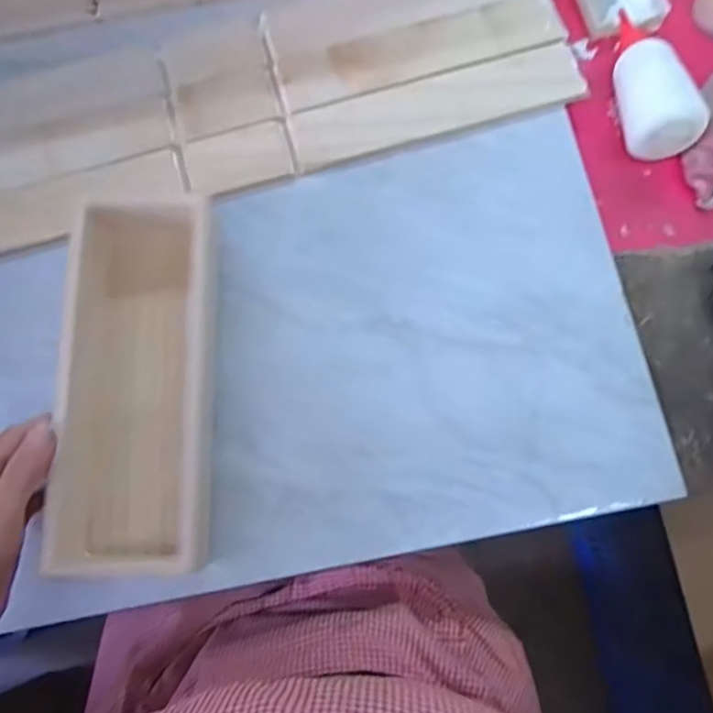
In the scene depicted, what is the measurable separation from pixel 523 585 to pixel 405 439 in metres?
0.716

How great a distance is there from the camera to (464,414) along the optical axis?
495 mm

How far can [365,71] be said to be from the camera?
580mm

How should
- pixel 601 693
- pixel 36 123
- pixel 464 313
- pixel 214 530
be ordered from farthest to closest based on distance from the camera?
pixel 601 693
pixel 36 123
pixel 464 313
pixel 214 530

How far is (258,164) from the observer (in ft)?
1.805

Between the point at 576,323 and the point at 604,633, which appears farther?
the point at 604,633

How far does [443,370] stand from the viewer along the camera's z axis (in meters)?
0.504

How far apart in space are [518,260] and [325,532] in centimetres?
28.2

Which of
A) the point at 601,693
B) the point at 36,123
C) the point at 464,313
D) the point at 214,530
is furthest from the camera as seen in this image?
the point at 601,693

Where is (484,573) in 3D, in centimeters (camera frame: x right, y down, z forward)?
(22.8, 38.7, 106.2)

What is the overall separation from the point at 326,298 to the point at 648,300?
28.0cm

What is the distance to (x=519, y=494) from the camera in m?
0.475

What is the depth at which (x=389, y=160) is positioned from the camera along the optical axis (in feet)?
1.834

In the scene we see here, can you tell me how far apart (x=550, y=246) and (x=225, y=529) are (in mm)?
358

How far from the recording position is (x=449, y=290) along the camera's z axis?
20.54 inches

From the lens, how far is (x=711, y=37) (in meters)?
0.594

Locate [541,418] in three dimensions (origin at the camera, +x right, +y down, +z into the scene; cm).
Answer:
(15.0, 5.1, 48.8)

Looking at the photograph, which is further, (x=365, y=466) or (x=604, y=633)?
(x=604, y=633)

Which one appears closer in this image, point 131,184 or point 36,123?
point 131,184

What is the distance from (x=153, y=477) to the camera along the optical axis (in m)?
0.476

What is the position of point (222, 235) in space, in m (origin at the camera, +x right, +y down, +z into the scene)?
(-0.115, -0.103, 0.521)

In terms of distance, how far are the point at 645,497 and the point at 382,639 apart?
23.2 cm

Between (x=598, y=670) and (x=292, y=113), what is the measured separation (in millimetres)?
1006
